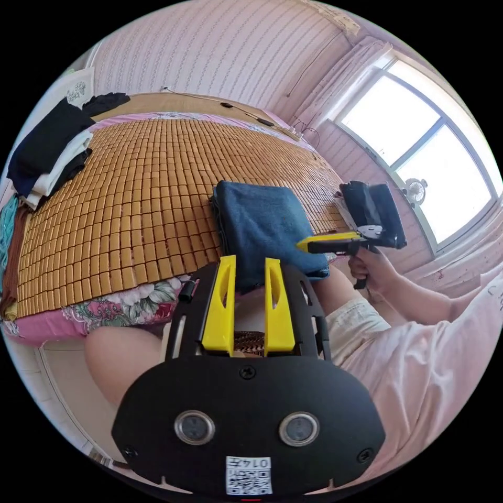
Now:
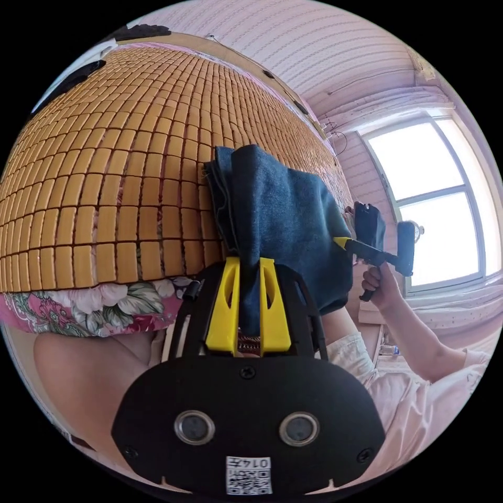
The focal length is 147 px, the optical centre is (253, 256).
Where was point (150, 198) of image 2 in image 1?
[158, 237]
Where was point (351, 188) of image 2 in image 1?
[344, 173]
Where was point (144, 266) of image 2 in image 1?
[162, 272]
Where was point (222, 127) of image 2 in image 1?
[194, 177]
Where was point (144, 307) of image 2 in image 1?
[164, 297]
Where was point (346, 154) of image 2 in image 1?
[326, 145]
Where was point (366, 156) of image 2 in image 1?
[345, 138]
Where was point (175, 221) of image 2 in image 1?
[176, 246]
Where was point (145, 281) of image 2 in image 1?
[163, 280]
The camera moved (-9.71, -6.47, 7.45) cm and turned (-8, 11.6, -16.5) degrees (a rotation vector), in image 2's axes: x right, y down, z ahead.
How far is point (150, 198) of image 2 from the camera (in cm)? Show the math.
Match in image 1: (158, 237)
Lens distortion: too large to triangulate
Depth ≈ 13.2 cm
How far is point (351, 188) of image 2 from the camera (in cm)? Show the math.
Match in image 1: (344, 173)
Lens distortion: too large to triangulate
Depth ≈ 136.6 cm
